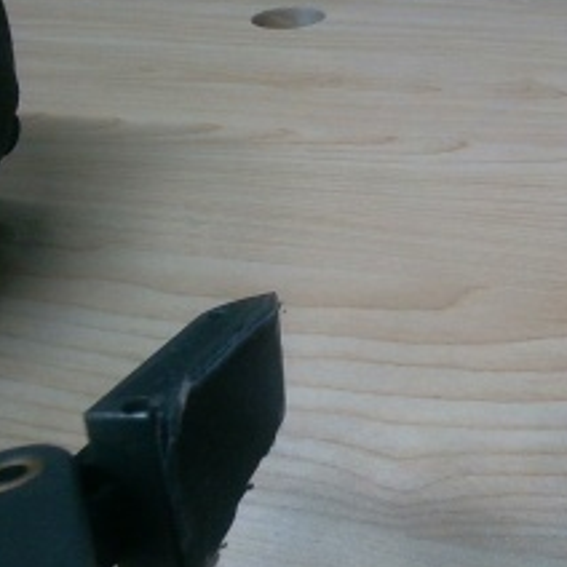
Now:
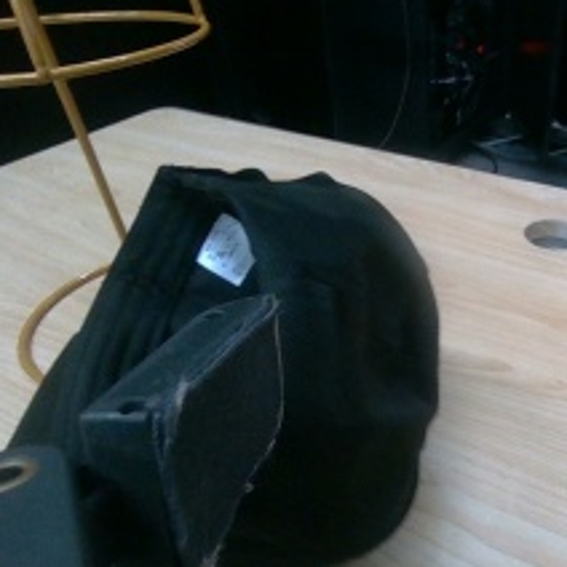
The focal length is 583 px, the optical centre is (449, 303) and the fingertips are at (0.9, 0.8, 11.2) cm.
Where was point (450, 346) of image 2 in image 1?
[141, 120]
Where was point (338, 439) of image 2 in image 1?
out of view
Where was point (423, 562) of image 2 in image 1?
[58, 329]
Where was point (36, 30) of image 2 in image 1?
out of view
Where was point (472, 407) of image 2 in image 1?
[162, 169]
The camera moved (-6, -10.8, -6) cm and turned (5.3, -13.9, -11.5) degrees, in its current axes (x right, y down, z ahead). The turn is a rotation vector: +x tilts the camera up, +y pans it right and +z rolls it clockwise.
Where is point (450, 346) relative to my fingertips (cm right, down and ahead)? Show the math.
In image 1: (141, 120)
Lens distortion: small
Corrected for the turn = (141, 120) rotated by (-5.3, 13.9, 11.5) degrees = (341, 152)
Disparity in y = 152 - 346 = -194 px
Pixels from centre = 152 - 303 = -151 px
Depth = (focal length * move down - pixels from centre * move ahead) / disparity = (583 * (-10.8) - (-151) * (-6)) / (-194) = (-6296.4 - 906) / (-194) = -7202.4 / (-194) = 37.1 cm
Right of the camera = (x - centre x) * depth / focal length = (450 - 449) * 37.1 / 583 = 0.1 cm
Down from the camera = (y - centre y) * depth / focal length = (346 - 303) * 37.1 / 583 = 2.7 cm
From the fingertips = (right, down, depth) - fingertips = (0.1, 2.7, 37.1) - (0.9, 0.8, 11.2) = (-0.8, 1.9, 25.9) cm
If I closed now, would that point be between the fingertips? no
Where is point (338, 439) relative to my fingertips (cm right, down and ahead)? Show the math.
In image 1: out of view, so can't triangulate
Estimated depth: about 18.3 cm
Right of the camera = (x - centre x) * depth / focal length = (338 - 449) * 18.3 / 583 = -3.5 cm
Down from the camera = (y - centre y) * depth / focal length = (439 - 303) * 18.3 / 583 = 4.3 cm
From the fingertips = (right, down, depth) - fingertips = (-3.5, 4.3, 18.3) - (0.9, 0.8, 11.2) = (-4.4, 3.5, 7.1) cm
If I closed now, would that point be between the fingertips? no
